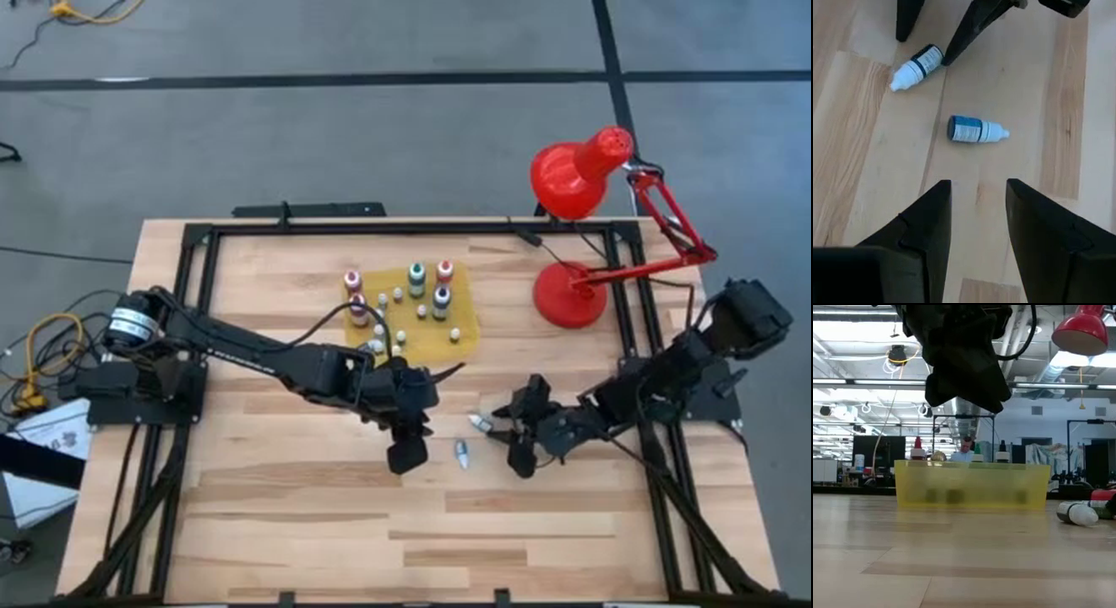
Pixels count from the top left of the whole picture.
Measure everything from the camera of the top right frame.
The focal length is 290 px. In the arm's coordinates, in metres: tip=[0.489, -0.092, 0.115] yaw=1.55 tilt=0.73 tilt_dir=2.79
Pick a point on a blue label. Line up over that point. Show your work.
Blue label: pixel (974, 128)
Going straight down, the gripper lands at: (925, 219)
Error right in the picture: about 0.032 m
Error up in the picture: about 0.067 m
Picture right, in the arm's axes = (cos(yaw), sin(yaw)) = (cos(1.55), sin(1.55)) = (0.021, 1.000)
Picture up, in the arm's axes = (-sin(yaw), cos(yaw)) = (-1.000, 0.021)
Move = error right * picture right + error up * picture up = 0.032 * (0.021, 1.000) + 0.067 * (-1.000, 0.021) = (-0.066, 0.033) m
Goal = tip + move = (0.489, -0.092) + (-0.066, 0.033) = (0.423, -0.059) m
Length of the move = sqrt((-0.066)^2 + 0.033^2) = 0.074 m
Lined up before moving (within 0.02 m)? 0.074 >= 0.02, so no
